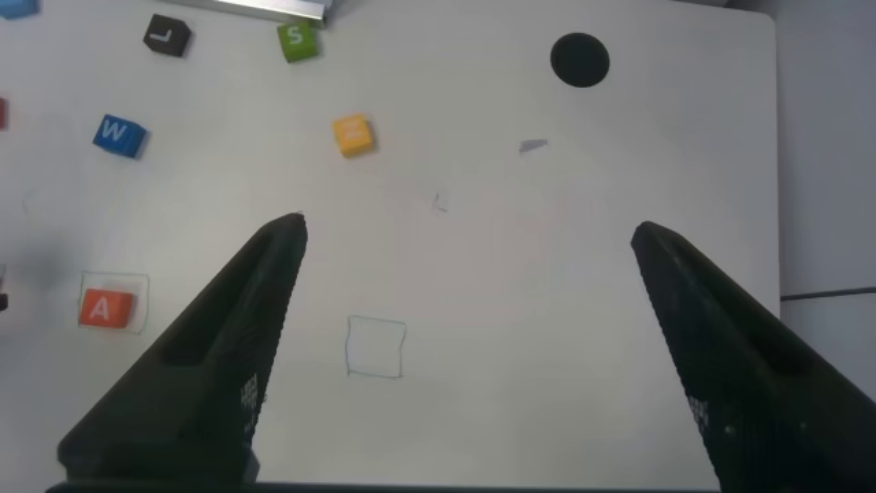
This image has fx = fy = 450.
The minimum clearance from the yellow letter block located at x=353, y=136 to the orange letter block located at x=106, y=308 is 21 centimetres.
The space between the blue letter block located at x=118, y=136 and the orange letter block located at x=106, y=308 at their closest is 12 centimetres.
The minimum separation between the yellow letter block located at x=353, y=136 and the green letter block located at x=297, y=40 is 7 centimetres.
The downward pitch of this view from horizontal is 80 degrees.
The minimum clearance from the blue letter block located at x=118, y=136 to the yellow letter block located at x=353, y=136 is 17 centimetres.
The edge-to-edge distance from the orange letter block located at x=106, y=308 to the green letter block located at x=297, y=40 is 25 centimetres.
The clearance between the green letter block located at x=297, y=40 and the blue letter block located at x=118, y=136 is 14 centimetres.
